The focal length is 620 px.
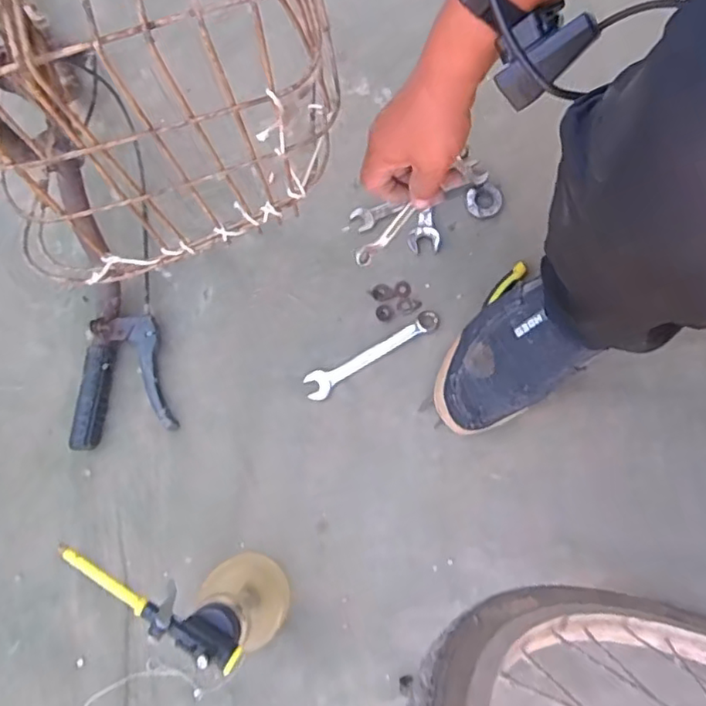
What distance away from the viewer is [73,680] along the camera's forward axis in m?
0.599

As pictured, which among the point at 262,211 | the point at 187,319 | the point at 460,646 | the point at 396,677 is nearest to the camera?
the point at 460,646

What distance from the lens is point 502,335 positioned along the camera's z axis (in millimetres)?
585

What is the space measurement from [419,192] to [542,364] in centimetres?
20.1

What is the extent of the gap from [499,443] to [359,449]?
5.54 inches

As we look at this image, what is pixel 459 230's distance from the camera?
2.183 feet

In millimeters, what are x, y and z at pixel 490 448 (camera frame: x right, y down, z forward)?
(139, 94, 627)

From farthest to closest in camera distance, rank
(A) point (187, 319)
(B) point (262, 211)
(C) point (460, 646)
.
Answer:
(A) point (187, 319), (B) point (262, 211), (C) point (460, 646)

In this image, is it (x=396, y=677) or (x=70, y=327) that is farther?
(x=70, y=327)

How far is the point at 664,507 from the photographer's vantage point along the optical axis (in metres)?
0.618

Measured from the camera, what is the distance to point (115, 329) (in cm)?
64.7

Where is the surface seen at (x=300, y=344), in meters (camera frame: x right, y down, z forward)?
(-0.054, -0.010, 0.653)

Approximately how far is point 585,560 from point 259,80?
58.5 centimetres

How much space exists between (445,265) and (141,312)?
0.325 meters

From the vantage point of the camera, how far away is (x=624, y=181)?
209 mm

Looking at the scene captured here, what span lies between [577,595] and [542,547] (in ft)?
0.288

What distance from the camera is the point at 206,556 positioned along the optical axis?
2.014 ft

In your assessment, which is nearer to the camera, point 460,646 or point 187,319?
point 460,646

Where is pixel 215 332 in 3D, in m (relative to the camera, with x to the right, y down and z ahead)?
(-0.143, -0.023, 0.657)

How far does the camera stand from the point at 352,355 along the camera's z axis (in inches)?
25.49

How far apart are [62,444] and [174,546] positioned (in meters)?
0.152

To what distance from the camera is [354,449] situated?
2.067 ft

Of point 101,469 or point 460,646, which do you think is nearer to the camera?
point 460,646
